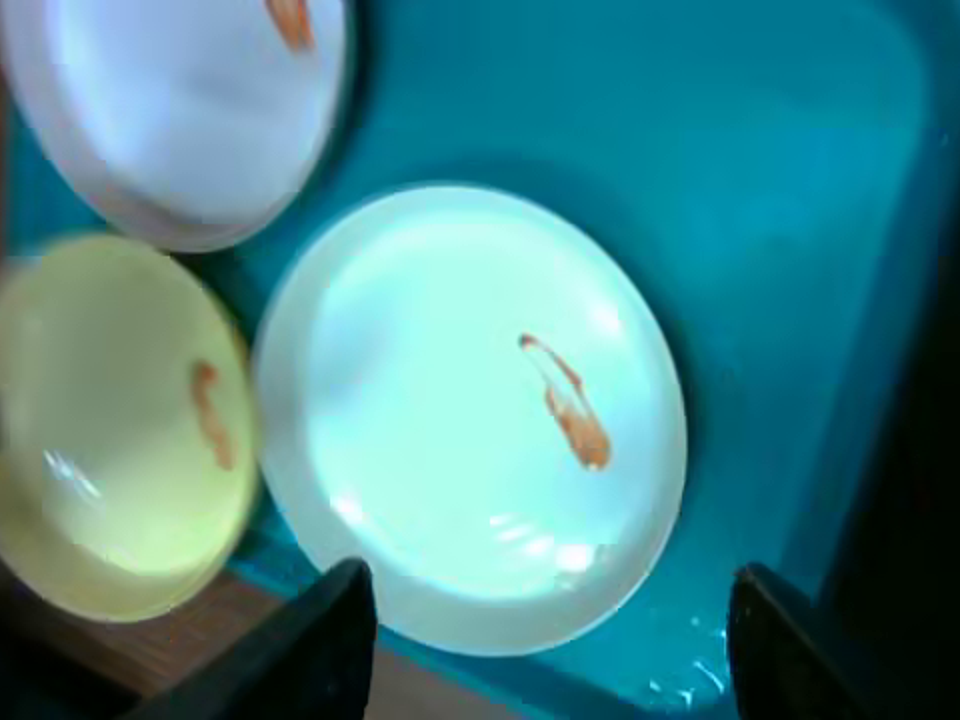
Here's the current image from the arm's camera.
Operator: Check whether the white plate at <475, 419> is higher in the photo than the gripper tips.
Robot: Yes
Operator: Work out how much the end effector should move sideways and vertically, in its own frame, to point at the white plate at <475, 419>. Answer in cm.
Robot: Left by 3.4cm; down by 7.5cm
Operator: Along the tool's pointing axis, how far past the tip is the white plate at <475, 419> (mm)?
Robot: 181mm
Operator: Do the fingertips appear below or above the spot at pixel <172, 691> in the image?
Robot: Above
